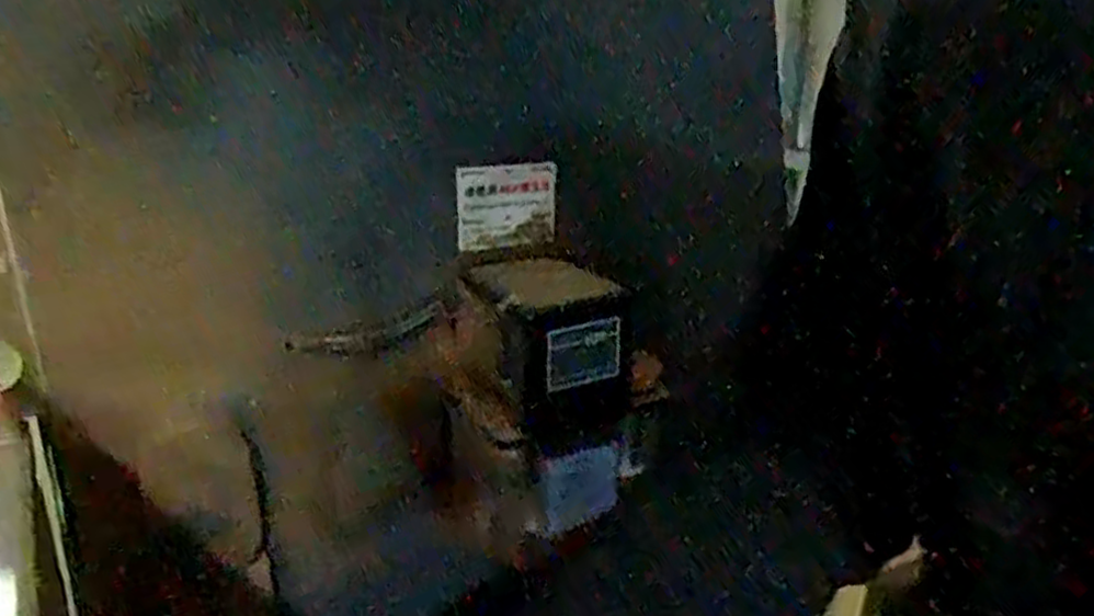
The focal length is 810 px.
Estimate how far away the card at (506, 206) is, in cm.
57.1
